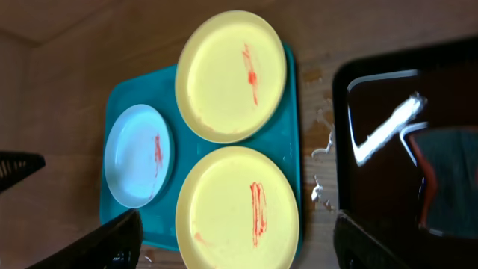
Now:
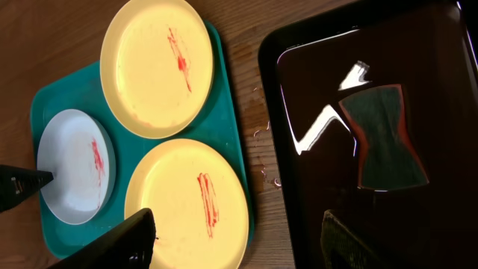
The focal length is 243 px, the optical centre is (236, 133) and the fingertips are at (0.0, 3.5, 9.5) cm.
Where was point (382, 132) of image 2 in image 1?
[458, 174]
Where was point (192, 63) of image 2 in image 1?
[262, 79]
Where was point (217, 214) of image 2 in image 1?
[265, 224]
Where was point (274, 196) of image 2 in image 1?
[324, 218]
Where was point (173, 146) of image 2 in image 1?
[232, 153]
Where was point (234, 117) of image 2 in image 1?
[296, 135]
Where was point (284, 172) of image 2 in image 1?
[341, 196]
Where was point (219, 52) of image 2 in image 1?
[291, 72]
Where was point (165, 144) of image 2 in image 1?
[224, 149]
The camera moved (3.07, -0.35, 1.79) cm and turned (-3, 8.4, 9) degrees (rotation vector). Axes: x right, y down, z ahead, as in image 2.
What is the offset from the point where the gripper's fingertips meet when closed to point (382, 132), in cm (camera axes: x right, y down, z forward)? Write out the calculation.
Same point in image 1: (458, 174)
Lens distortion: small, but the shift is too small to rely on once the turn is undone
Depth ≈ 23.0 cm
Right of the camera = (x - centre x) * depth / focal length = (382 - 236) * 23.0 / 243 = 13.8 cm
Down from the camera = (y - centre y) * depth / focal length = (132 - 133) * 23.0 / 243 = -0.1 cm
From the fingertips = (right, down, depth) - fingertips = (13.8, -0.1, 23.0) - (0.0, 3.5, 9.5) = (13.8, -3.6, 13.5) cm
Between the fingers? no
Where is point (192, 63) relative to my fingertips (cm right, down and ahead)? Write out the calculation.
Same point in image 1: (262, 79)
Lens distortion: small
Without the rotation = (262, 79) rotated by (3, -8.4, -9) degrees = (217, 65)
Disparity in x = 217 - 192 = 25 px
Pixels from centre = 217 - 236 = -19 px
Depth = (focal length * move right - pixels from centre * move ahead) / disparity = (243 * 3.07 - (-19) * 1.79) / 25 = (746.01 - (-34.01)) / 25 = 780.02 / 25 = 31.2 cm
Right of the camera = (x - centre x) * depth / focal length = (192 - 236) * 31.2 / 243 = -5.6 cm
Down from the camera = (y - centre y) * depth / focal length = (63 - 133) * 31.2 / 243 = -9.0 cm
From the fingertips = (right, down, depth) - fingertips = (-5.6, -9.0, 31.2) - (0.0, 3.5, 9.5) = (-5.6, -12.5, 21.7) cm
Between the fingers? no
